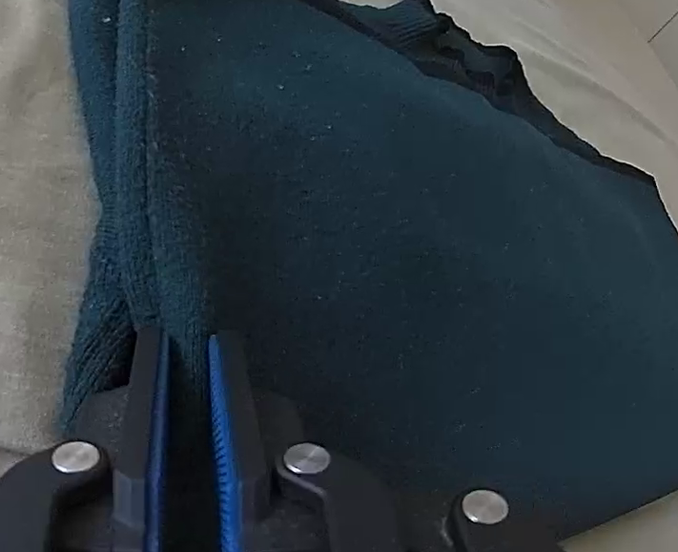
At which pixel can you see the dark teal sweater, and how far away, in cm? Answer: column 373, row 218, 19.8 cm
Which is further off, the spot at column 65, row 252 or the spot at column 430, row 375? Reply in plain English. Answer: Farther: the spot at column 430, row 375
what is distance of the spot at column 380, row 434 to the camera
Reply in plain English. Answer: Approximately 16.7 cm.
